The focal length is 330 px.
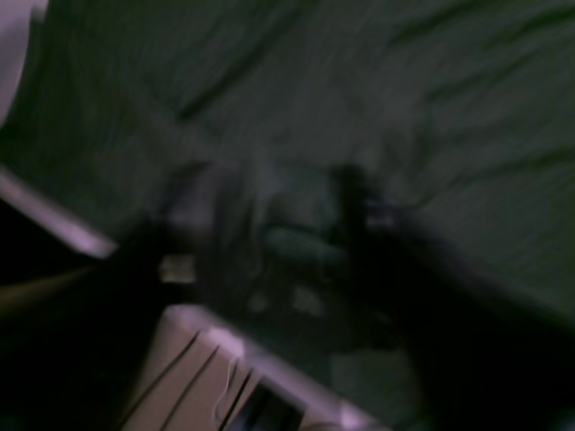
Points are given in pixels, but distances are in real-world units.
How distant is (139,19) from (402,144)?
0.732ft

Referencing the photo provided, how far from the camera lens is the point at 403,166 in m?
0.21

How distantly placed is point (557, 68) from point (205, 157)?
22.9 centimetres

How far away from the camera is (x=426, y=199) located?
21.2cm

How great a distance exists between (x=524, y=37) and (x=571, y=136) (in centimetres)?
6.3

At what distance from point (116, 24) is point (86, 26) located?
0.102 feet

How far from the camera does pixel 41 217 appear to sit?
0.987ft

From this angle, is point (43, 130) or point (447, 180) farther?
point (43, 130)

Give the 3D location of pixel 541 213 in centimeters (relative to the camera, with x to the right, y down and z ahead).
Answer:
(15.0, -0.1, 19.7)

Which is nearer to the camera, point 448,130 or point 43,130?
point 448,130

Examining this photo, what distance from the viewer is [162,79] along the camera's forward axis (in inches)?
10.00

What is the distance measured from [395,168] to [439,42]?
8.0 cm

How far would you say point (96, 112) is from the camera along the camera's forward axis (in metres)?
0.27

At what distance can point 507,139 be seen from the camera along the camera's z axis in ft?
0.65

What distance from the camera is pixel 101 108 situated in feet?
0.89

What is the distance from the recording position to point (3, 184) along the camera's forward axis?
30.9 centimetres

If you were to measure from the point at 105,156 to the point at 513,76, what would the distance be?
0.983ft

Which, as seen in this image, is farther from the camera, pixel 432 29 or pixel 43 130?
pixel 43 130

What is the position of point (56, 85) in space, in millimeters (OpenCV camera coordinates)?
(-204, -115, 282)

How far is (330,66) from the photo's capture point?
22.0cm

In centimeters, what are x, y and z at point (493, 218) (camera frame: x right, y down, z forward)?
(12.6, 0.2, 20.4)
